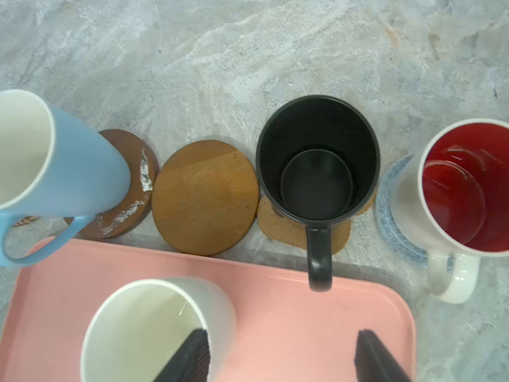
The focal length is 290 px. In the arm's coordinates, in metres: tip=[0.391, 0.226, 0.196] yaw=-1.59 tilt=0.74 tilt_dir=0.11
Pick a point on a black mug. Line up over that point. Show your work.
Black mug: at (318, 160)
Where the gripper would land: (302, 294)
Offset right in the image ≈ 0.018 m
Offset up in the image ≈ 0.115 m
Image right, in the arm's axes = (cos(yaw), sin(yaw)) = (cos(-1.59), sin(-1.59)) = (-0.019, -1.000)
Image up, in the arm's axes = (-sin(yaw), cos(yaw)) = (1.000, -0.019)
Move = offset right * image right + offset up * image up = 0.018 * (-0.019, -1.000) + 0.115 * (1.000, -0.019) = (0.115, -0.020) m
New position = tip + move = (0.391, 0.226) + (0.115, -0.020) = (0.506, 0.206) m
Distance to move = sqrt(0.115^2 + (-0.020)^2) = 0.117 m
Lined up before moving (within 0.02 m)? 0.117 >= 0.02, so no
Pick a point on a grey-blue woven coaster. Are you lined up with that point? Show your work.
Grey-blue woven coaster: at (385, 212)
Where the gripper would land: (302, 294)
Offset right in the image ≈ 0.079 m
Offset up in the image ≈ 0.068 m
Image right, in the arm's axes = (cos(yaw), sin(yaw)) = (cos(-1.59), sin(-1.59)) = (-0.019, -1.000)
Image up, in the arm's axes = (-sin(yaw), cos(yaw)) = (1.000, -0.019)
Move = offset right * image right + offset up * image up = 0.079 * (-0.019, -1.000) + 0.068 * (1.000, -0.019) = (0.066, -0.080) m
New position = tip + move = (0.391, 0.226) + (0.066, -0.080) = (0.457, 0.146) m
Distance to move = sqrt(0.066^2 + (-0.080)^2) = 0.104 m
Lined up (within 0.02 m)? 0.104 >= 0.02, so no
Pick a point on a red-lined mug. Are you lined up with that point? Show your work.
Red-lined mug: at (484, 187)
Where the gripper would land: (302, 294)
Offset right in the image ≈ 0.158 m
Offset up in the image ≈ 0.082 m
Image right, in the arm's axes = (cos(yaw), sin(yaw)) = (cos(-1.59), sin(-1.59)) = (-0.019, -1.000)
Image up, in the arm's axes = (-sin(yaw), cos(yaw)) = (1.000, -0.019)
Move = offset right * image right + offset up * image up = 0.158 * (-0.019, -1.000) + 0.082 * (1.000, -0.019) = (0.079, -0.160) m
New position = tip + move = (0.391, 0.226) + (0.079, -0.160) = (0.470, 0.066) m
Distance to move = sqrt(0.079^2 + (-0.160)^2) = 0.178 m
Lined up (within 0.02 m)? 0.178 >= 0.02, so no
